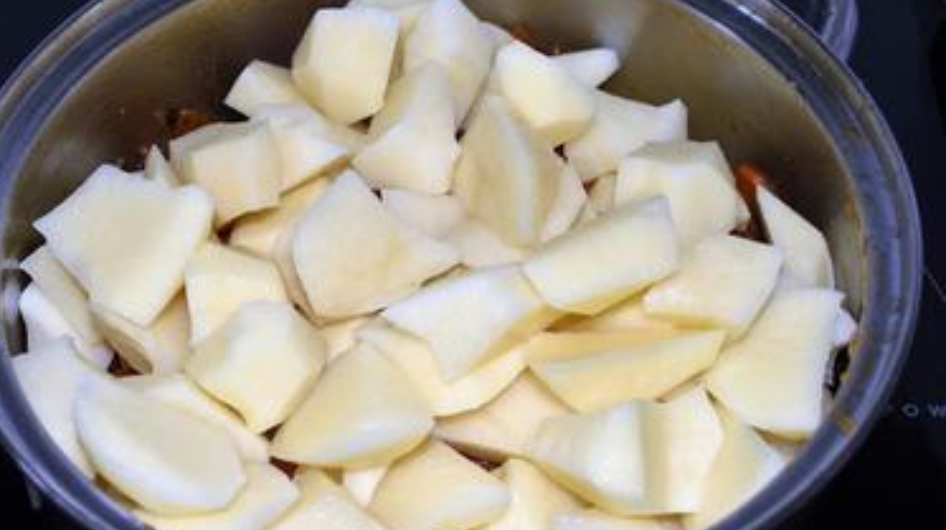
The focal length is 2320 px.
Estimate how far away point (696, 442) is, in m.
0.599
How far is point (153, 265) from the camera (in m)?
0.627
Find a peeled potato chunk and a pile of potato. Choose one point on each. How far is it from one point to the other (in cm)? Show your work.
Peeled potato chunk: at (620, 363), depth ≈ 60.3 cm
Pile of potato: at (427, 315), depth ≈ 61.3 cm
Difference in the image plane ≈ 5.1 cm
Depth difference = 61.3 - 60.3 = 1.0 cm
Total distance = sqrt(difference in the image plane^2 + depth difference^2) = sqrt(5.1^2 + 1.0^2) = 5.2 cm
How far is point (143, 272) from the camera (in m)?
0.626
